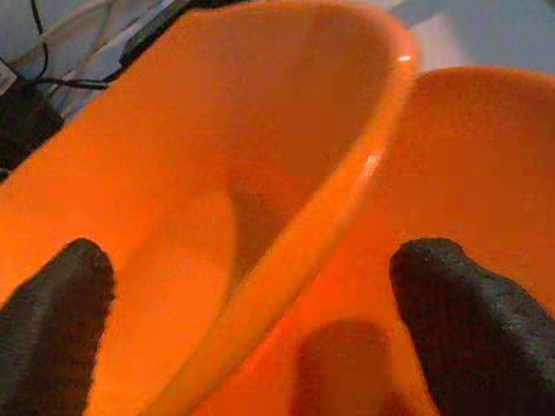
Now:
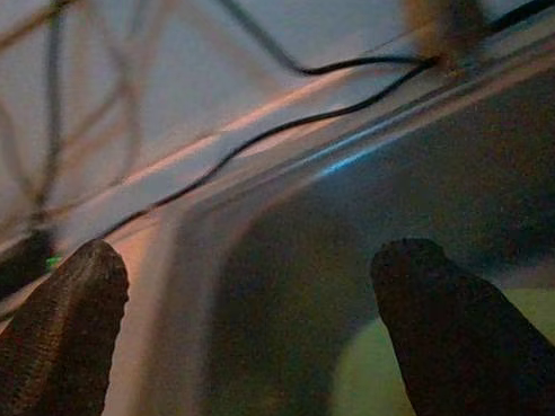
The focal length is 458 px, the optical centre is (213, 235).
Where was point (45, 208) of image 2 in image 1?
out of view
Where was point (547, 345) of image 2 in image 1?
on the gripper
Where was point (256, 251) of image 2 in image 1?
out of view
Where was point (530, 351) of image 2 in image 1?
on the gripper
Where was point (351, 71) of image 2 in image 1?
out of view
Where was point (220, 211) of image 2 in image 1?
out of view
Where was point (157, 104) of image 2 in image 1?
out of view
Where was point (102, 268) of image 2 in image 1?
on the gripper
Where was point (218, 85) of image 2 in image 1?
out of view
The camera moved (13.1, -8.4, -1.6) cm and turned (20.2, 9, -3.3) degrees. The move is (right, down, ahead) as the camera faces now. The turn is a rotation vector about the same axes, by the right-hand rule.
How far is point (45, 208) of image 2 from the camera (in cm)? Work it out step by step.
In image 1: out of view, so can't triangulate
Depth by eye ≈ 44.0 cm
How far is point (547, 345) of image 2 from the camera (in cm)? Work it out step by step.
In image 1: it moves with the camera, so can't triangulate
Depth by eye ≈ 6.4 cm
